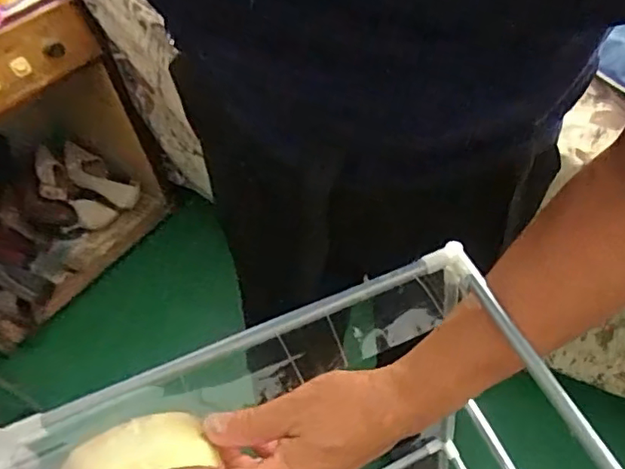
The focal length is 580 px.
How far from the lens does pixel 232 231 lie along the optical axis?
0.692 meters

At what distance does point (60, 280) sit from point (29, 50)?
580 mm

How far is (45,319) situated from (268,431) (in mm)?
1244

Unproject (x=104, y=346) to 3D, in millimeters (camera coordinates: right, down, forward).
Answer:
(-479, 274, 1554)

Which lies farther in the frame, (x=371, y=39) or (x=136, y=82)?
(x=136, y=82)

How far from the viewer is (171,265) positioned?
1.675 m

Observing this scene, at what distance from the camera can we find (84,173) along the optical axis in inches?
63.24

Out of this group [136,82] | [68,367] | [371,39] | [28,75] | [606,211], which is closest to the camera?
[606,211]

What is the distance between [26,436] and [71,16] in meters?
1.120

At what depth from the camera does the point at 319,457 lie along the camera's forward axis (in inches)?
14.27

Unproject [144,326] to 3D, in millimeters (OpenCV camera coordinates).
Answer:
(-406, 237, 1620)

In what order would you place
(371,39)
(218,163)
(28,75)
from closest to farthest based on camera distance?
(371,39) < (218,163) < (28,75)

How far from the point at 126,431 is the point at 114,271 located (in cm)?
127.3

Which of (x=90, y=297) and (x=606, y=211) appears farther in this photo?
(x=90, y=297)

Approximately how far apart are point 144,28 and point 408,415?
982 mm

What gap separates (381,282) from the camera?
367mm

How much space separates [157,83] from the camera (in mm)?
1285

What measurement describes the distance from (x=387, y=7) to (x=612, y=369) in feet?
2.925

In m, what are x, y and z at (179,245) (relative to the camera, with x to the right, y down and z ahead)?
(-0.337, 0.032, 1.694)

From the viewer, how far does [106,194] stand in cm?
159.2

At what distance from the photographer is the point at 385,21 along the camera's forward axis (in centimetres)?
42.5

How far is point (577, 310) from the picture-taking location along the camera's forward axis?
0.318 metres

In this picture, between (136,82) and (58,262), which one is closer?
(136,82)
